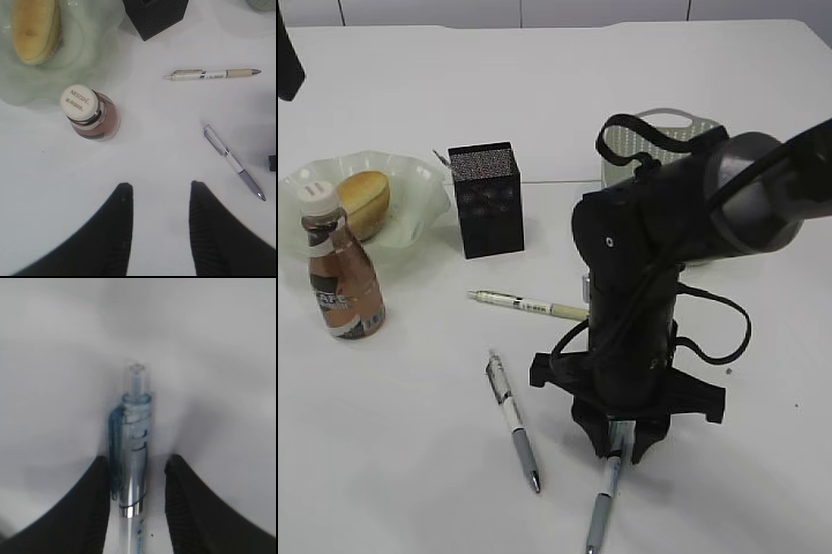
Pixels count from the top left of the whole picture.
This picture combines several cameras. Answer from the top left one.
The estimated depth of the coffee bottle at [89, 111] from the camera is 10 in.
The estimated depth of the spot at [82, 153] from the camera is 16 in.
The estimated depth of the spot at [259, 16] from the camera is 17 in.
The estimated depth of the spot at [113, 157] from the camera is 16 in.
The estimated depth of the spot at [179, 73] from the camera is 17 in.
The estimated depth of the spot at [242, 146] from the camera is 16 in.
